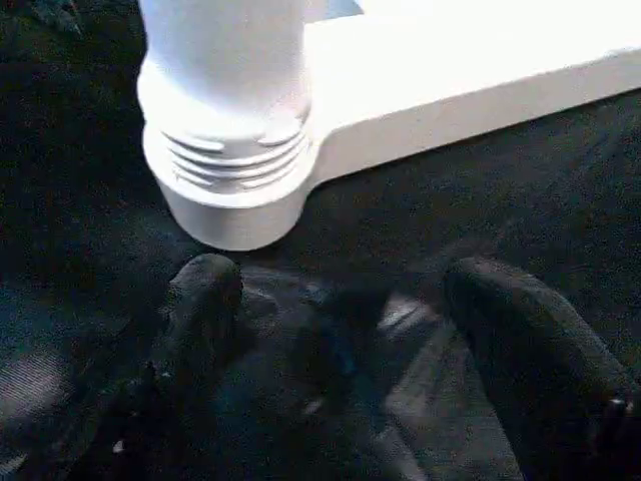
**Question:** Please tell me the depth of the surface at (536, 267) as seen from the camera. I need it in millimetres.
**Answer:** 168

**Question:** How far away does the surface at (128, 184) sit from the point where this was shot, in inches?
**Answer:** 6.0

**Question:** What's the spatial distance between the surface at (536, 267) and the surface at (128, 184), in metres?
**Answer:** 0.170

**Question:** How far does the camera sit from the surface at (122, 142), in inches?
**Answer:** 6.3

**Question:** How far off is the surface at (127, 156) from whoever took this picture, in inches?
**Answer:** 6.2

